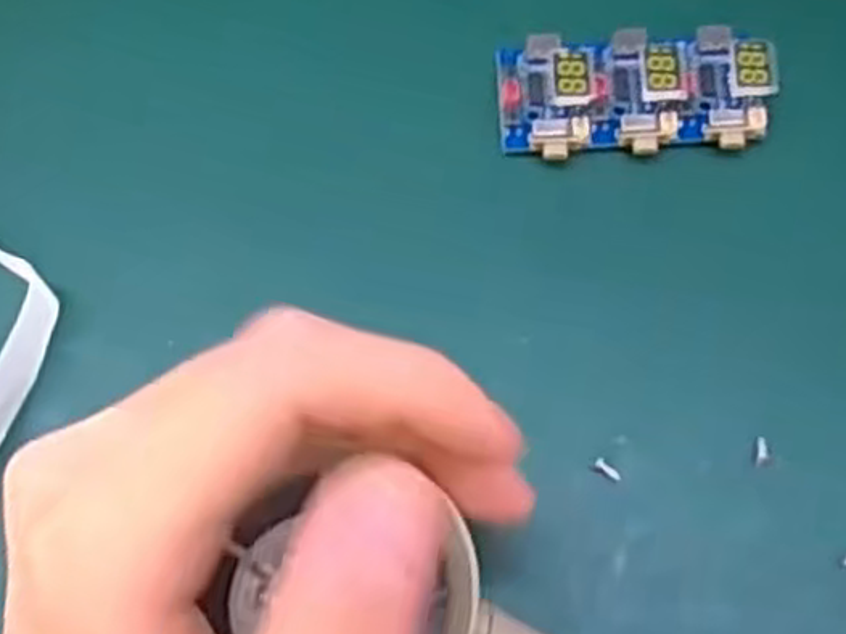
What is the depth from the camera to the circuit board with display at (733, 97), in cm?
28.2
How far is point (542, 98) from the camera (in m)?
0.276
